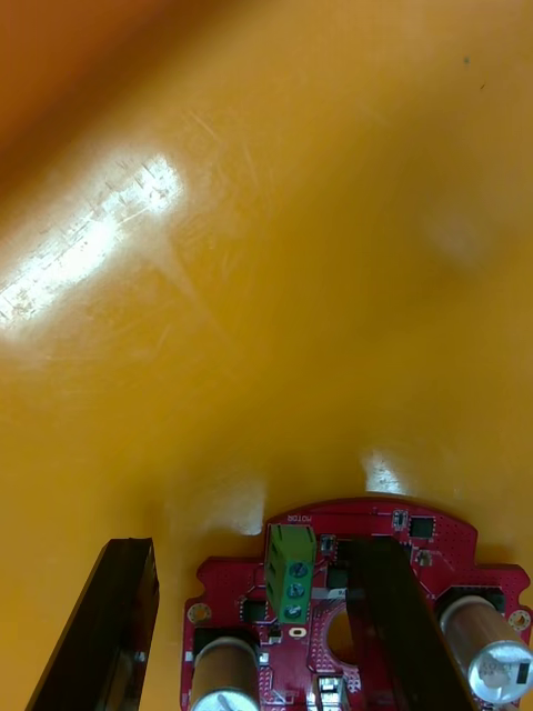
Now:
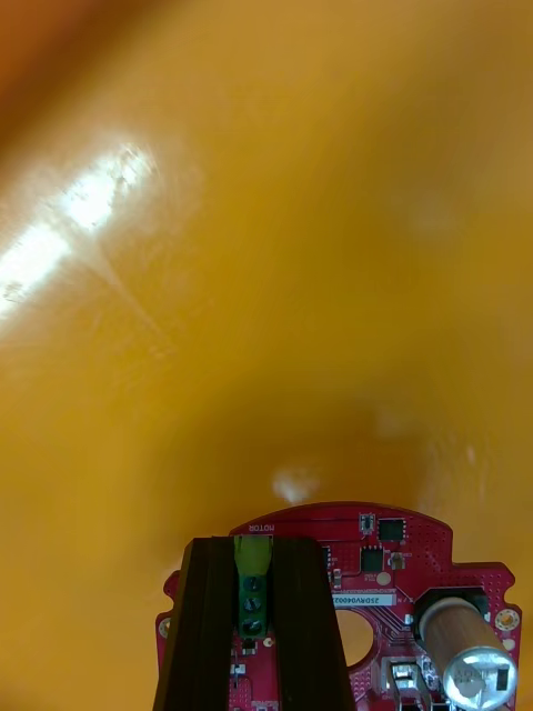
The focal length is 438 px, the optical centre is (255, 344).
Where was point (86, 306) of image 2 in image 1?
[151, 315]
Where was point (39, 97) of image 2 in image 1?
[124, 77]
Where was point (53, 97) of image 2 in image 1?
[140, 78]
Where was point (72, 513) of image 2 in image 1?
hidden
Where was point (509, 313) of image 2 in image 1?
out of view
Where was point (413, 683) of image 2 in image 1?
out of view
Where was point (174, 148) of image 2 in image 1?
[270, 142]
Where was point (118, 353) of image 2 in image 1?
[182, 371]
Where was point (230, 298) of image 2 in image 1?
[315, 315]
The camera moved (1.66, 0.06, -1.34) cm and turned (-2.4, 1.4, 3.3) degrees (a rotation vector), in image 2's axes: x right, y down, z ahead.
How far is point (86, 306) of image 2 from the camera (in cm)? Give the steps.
Match in image 1: (151, 315)
Lens distortion: small
Without the rotation = (151, 315) rotated by (2.4, -1.4, -3.3) degrees = (137, 303)
Shift in x = 137 - 86 = 51 px
Pixels from centre = 137 - 255 = -118 px
Depth = (focal length · move right - pixels from centre · move ahead) / shift = (438 · 1.66 - (-118) · (-1.34)) / 51 = (727.08 - 158.12) / 51 = 568.96 / 51 = 11.2 cm
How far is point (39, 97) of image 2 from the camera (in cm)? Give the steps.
Match in image 1: (124, 77)
Lens distortion: small
Without the rotation = (124, 77) rotated by (2.4, -1.4, -3.3) degrees = (92, 58)
Shift in x = 92 - 39 = 53 px
Pixels from centre = 92 - 255 = -163 px
Depth = (focal length · move right - pixels from centre · move ahead) / shift = (438 · 1.66 - (-163) · (-1.34)) / 53 = (727.08 - 218.42) / 53 = 508.66 / 53 = 9.6 cm
